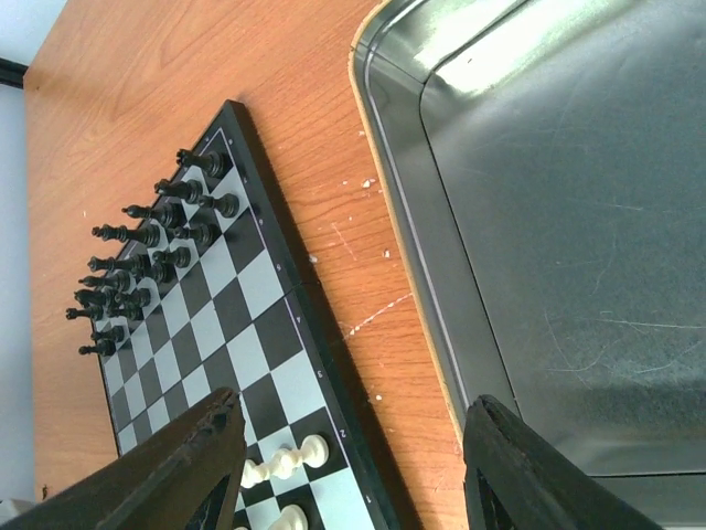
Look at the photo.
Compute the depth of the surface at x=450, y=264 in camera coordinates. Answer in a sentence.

That's 16.9 centimeters.

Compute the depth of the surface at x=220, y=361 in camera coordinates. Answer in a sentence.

That's 28.1 centimeters.

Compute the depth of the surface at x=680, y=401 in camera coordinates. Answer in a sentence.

That's 13.9 centimeters.

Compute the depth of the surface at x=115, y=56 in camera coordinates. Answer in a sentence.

That's 44.0 centimeters.

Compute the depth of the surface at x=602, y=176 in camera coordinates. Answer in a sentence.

That's 15.5 centimeters.

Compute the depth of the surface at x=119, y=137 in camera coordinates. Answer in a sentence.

That's 42.8 centimeters.

